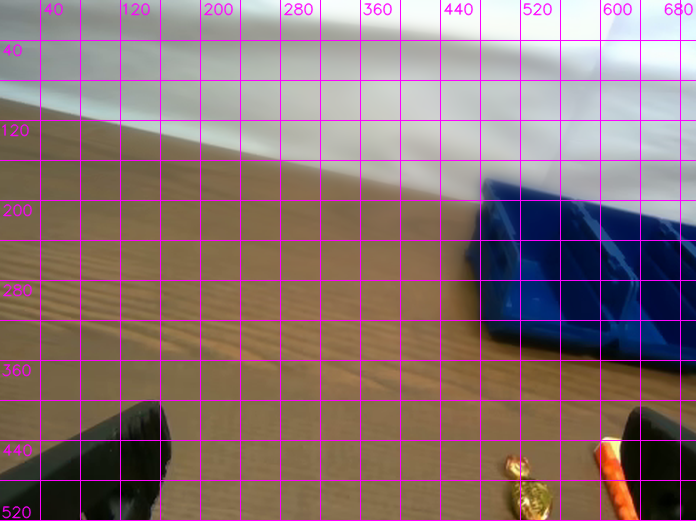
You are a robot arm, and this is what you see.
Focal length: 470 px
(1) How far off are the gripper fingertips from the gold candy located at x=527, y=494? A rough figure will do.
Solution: 21 centimeters
